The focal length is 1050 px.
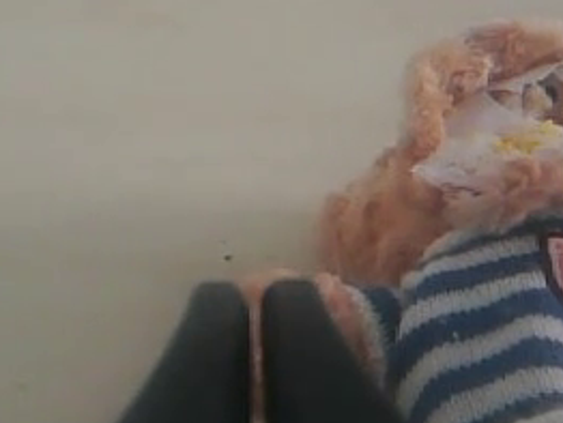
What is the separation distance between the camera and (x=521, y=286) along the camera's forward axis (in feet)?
0.988

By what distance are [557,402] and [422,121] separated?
0.123 metres

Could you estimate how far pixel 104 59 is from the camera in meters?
0.562

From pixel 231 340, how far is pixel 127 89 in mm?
450

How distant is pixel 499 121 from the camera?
369 mm

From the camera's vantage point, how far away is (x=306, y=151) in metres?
0.499

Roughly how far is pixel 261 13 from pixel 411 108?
26.5 centimetres

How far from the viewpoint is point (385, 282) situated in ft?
1.195

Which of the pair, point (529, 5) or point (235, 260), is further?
point (529, 5)

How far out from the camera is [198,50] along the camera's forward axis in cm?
57.4

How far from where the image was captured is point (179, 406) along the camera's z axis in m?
0.090

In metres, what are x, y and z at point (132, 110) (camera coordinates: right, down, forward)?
(-0.074, -0.050, 0.522)

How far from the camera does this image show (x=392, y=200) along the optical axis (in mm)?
362

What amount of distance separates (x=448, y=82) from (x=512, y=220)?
0.071 metres

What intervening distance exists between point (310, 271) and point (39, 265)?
109 millimetres

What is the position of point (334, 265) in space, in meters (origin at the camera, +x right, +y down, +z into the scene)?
(0.020, 0.020, 0.410)

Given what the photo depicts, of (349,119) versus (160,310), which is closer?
(160,310)

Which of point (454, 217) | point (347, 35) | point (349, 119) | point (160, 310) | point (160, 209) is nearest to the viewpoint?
point (454, 217)

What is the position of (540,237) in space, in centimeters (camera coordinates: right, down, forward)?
(7.5, 0.7, 31.5)

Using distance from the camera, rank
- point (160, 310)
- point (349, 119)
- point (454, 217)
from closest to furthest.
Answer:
point (454, 217), point (160, 310), point (349, 119)

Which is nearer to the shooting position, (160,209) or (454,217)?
(454,217)

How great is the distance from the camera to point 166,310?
41.1 cm

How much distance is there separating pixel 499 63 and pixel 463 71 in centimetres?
1.6
